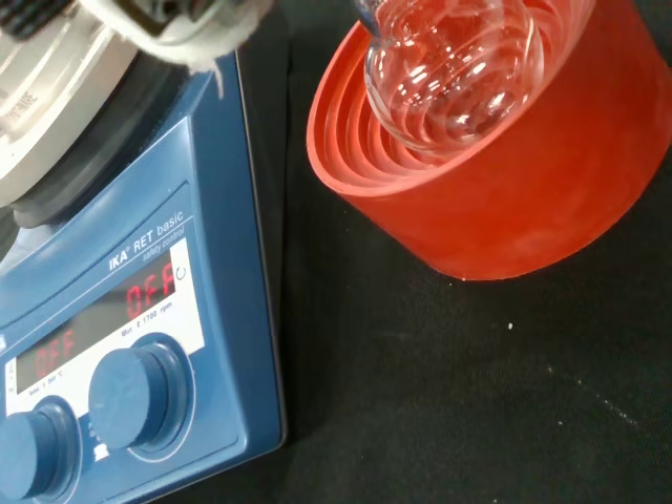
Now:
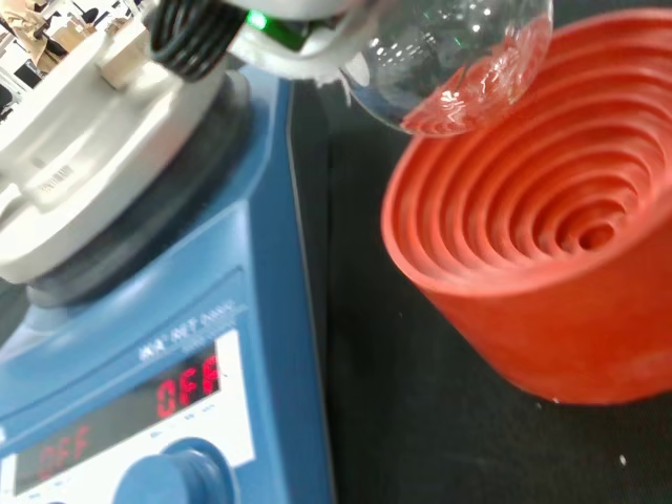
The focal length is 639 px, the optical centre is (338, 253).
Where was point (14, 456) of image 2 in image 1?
[14, 359]
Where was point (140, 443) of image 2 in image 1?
[114, 341]
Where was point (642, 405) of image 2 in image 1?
[530, 278]
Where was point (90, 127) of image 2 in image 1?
[45, 55]
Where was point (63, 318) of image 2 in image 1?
[46, 235]
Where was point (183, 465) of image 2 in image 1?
[143, 355]
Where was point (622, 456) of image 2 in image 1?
[510, 322]
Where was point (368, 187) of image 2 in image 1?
hidden
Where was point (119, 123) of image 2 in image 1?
[72, 48]
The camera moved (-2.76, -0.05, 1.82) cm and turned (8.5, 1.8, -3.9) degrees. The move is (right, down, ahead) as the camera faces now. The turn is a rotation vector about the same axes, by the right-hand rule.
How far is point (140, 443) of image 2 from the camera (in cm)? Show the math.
In image 1: (114, 341)
Lens distortion: small
Without the rotation = (114, 341) rotated by (-8.5, -1.8, 3.9) degrees = (75, 425)
Parallax in x = 75 - 140 = -65 px
Pixels from centre = 75 - 338 = -263 px
Depth = (focal length * move right - pixels from centre * move ahead) / parallax = (639 * (-2.76) - (-263) * 1.82) / (-65) = (-1763.64 - (-478.66)) / (-65) = -1284.98 / (-65) = 19.8 cm
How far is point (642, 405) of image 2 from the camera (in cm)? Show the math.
In image 1: (530, 278)
Lens distortion: small
Without the rotation = (530, 278) rotated by (-8.5, -1.8, 3.9) degrees = (506, 386)
Parallax in x = 506 - 642 = -136 px
Pixels from centre = 506 - 338 = 168 px
Depth = (focal length * move right - pixels from centre * move ahead) / parallax = (639 * (-2.76) - 168 * 1.82) / (-136) = (-1763.64 - 305.76) / (-136) = -2069.4 / (-136) = 15.2 cm
